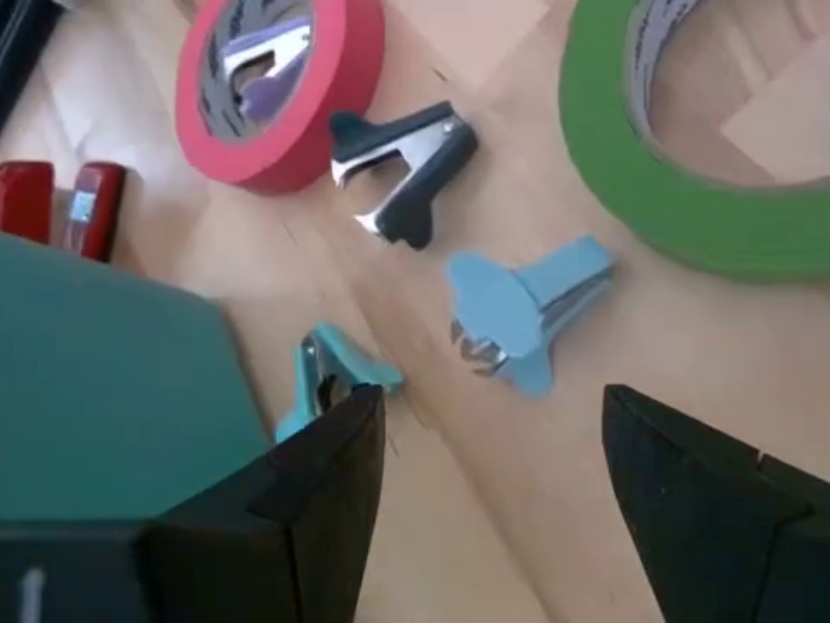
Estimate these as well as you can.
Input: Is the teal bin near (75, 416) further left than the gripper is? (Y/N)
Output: Y
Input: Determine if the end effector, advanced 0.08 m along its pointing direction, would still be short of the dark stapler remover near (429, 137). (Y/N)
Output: Y
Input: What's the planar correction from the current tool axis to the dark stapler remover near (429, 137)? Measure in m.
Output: left 0.017 / up 0.047
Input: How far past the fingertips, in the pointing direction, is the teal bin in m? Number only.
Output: 0.063
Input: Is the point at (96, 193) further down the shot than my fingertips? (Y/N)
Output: N
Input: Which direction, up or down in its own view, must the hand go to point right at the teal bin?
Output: down
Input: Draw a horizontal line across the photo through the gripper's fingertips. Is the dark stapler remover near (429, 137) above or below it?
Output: above
